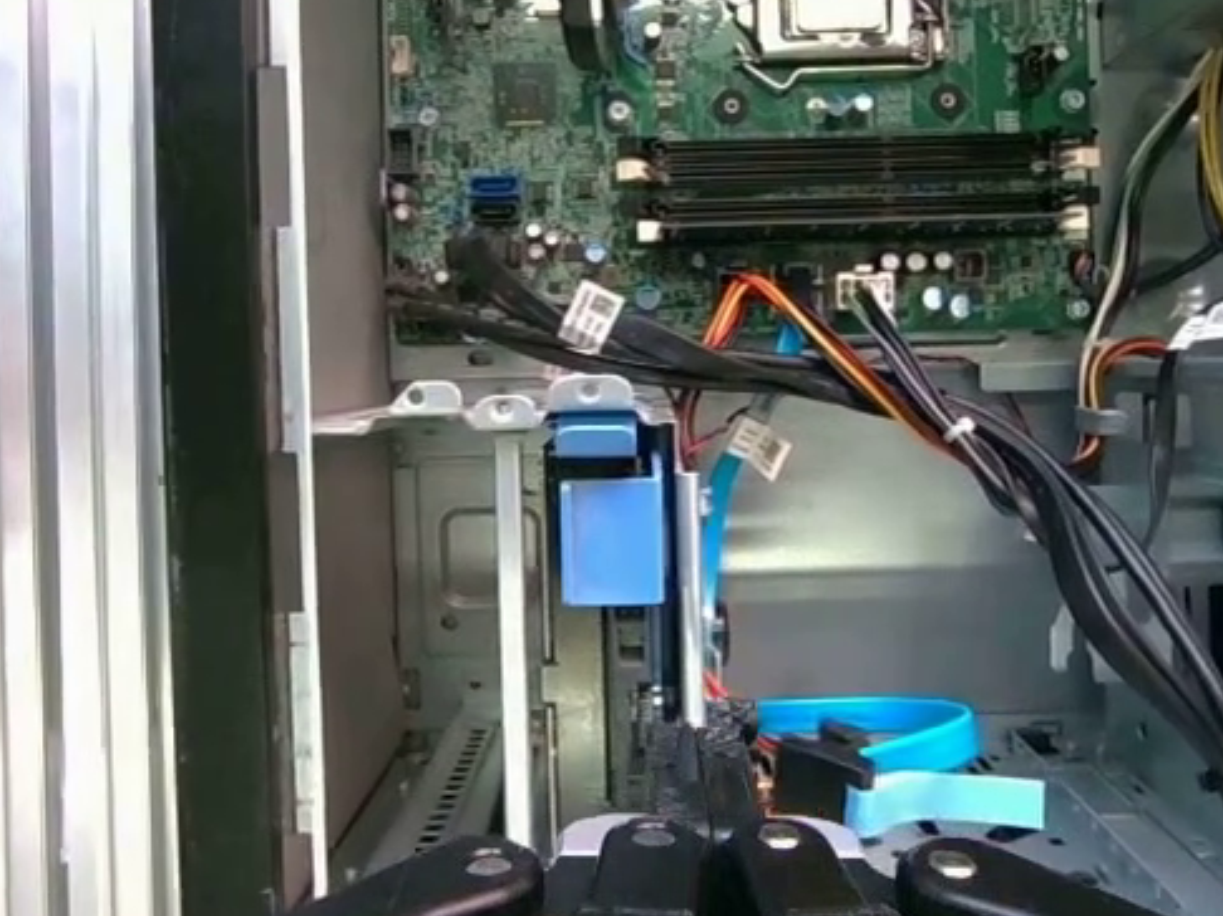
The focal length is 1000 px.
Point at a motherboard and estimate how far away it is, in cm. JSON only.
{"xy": [728, 13], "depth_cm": 34.5}
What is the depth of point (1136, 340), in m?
0.320
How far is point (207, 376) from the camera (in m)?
0.190
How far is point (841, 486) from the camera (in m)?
0.363
